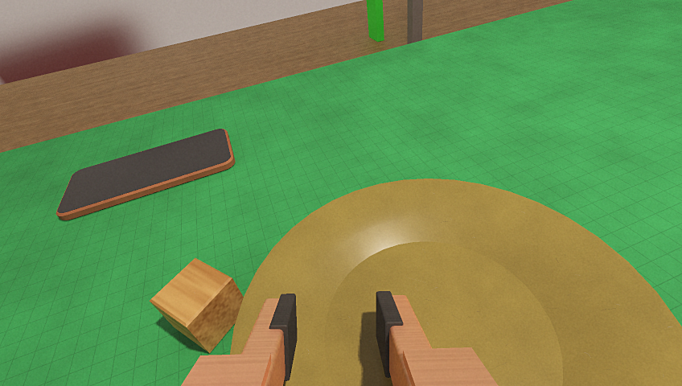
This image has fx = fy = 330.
Is the phone at column 145, row 173 less than 5 in away from where the picture was taken?
(A) No
(B) Yes
(A)
Is the cube at column 200, row 303 less than 4 in away from where the picture was taken?
(A) Yes
(B) No
(B)
Is the plate at column 465, row 289 less than 3.2 in away from where the picture was taken?
(A) Yes
(B) No
(B)
